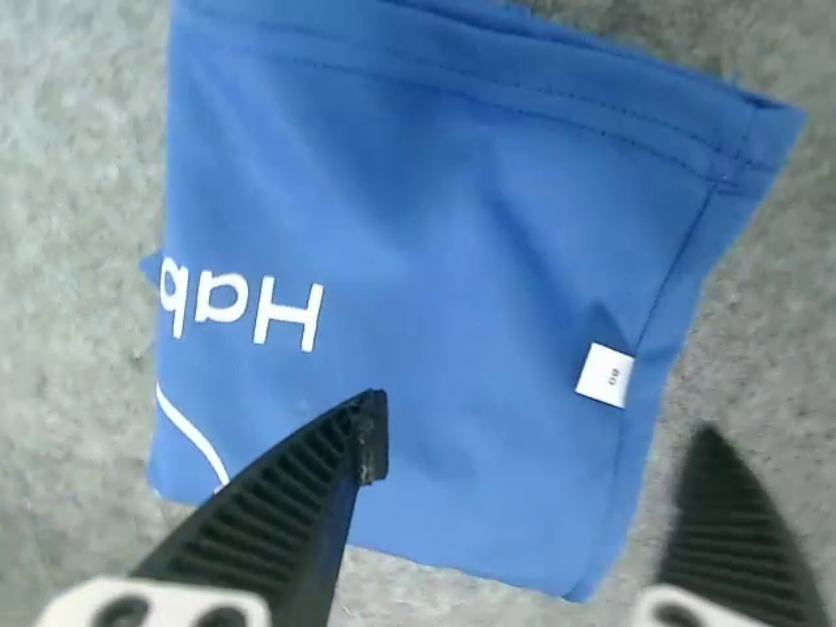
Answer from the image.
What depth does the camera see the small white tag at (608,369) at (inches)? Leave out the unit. 7.3
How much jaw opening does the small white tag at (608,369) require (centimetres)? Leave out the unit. 1.5
